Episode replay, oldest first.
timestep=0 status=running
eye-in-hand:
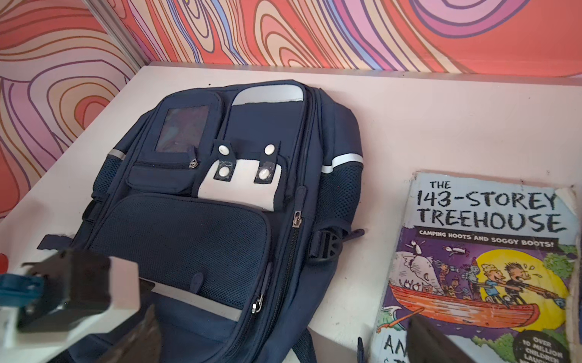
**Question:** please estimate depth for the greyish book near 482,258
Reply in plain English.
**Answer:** The depth is 24.0 centimetres.

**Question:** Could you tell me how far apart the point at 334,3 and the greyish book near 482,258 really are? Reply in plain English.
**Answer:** It's about 38.6 centimetres.

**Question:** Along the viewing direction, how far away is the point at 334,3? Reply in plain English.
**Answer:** Depth: 40.8 centimetres.

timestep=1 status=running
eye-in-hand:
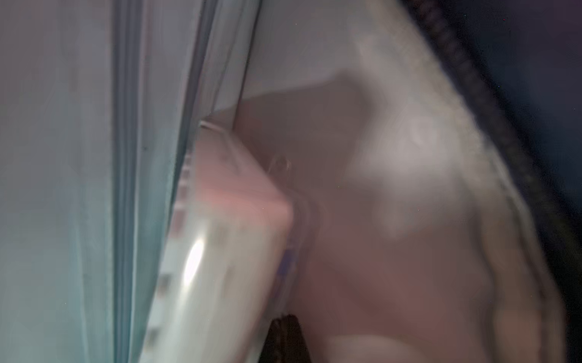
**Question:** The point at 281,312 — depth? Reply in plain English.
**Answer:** Depth: 10.3 centimetres.

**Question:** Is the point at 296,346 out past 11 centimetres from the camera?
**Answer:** no

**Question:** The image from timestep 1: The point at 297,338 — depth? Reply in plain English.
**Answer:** 7.7 centimetres from the camera.

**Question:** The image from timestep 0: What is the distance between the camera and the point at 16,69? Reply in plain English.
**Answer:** Close to 52.2 centimetres.

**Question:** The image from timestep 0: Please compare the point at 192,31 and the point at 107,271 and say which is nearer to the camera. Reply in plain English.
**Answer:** The point at 107,271 is the nearer one.

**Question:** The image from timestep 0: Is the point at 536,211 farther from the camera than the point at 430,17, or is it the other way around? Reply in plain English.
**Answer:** The point at 430,17 is deeper.

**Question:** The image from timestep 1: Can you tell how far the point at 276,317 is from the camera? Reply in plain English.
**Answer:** 9.2 centimetres, roughly.

